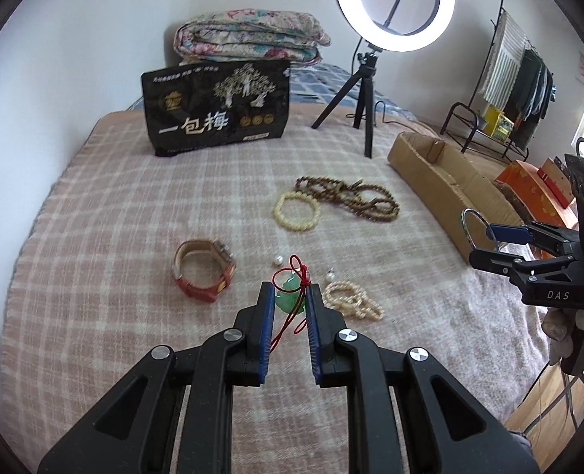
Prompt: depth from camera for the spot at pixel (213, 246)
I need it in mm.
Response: 216 mm

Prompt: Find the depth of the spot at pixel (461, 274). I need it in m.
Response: 0.259 m

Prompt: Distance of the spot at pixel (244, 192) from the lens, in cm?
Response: 29.4 cm

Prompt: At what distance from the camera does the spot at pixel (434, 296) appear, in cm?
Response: 23.5 cm

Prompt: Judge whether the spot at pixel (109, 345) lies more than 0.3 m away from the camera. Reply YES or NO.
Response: NO

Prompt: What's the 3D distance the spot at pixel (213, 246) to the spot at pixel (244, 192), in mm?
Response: 104 mm

